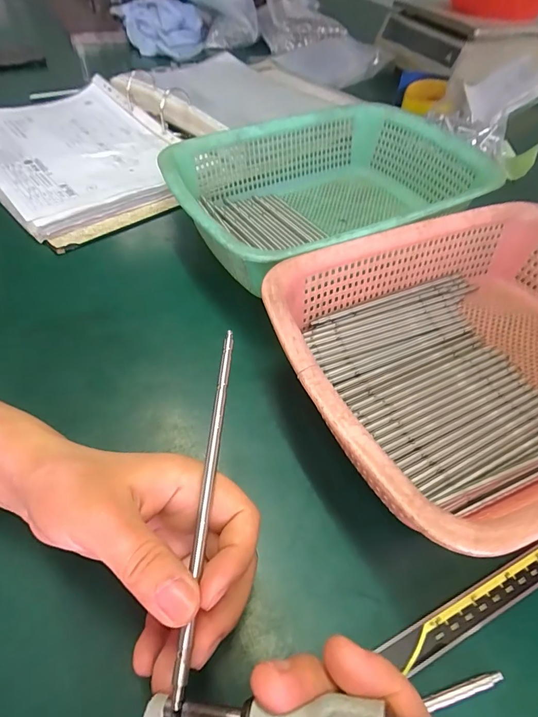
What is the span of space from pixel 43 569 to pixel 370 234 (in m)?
0.315

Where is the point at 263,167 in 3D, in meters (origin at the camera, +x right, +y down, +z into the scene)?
(-0.006, -0.223, 0.458)

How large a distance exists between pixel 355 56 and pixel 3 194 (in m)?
0.696

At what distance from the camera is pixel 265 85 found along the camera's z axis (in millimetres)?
717

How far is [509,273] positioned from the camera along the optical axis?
377 millimetres

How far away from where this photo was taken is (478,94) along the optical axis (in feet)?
1.889

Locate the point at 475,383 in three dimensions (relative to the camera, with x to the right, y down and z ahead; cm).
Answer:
(15.5, 1.9, 29.5)

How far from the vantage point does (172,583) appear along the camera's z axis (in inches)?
5.95

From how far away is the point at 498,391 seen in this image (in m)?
0.291

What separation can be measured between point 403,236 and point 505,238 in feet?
0.373

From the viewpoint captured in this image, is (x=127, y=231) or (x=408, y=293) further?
(x=127, y=231)

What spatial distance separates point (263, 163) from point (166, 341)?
253 mm

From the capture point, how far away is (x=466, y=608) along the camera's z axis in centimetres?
21.2

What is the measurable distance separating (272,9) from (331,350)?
0.921m

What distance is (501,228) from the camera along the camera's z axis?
35.3 centimetres

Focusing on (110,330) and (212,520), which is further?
(110,330)

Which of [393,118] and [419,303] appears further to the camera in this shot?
[393,118]

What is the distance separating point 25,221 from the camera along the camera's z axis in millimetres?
392

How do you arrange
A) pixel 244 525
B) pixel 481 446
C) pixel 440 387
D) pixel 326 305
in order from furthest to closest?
pixel 326 305
pixel 440 387
pixel 481 446
pixel 244 525

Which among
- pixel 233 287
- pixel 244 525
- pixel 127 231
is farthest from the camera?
pixel 127 231

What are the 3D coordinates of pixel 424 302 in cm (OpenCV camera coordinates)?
(13.8, -4.9, 34.7)

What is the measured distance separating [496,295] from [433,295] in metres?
0.073

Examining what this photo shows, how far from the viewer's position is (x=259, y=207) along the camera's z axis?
446 mm
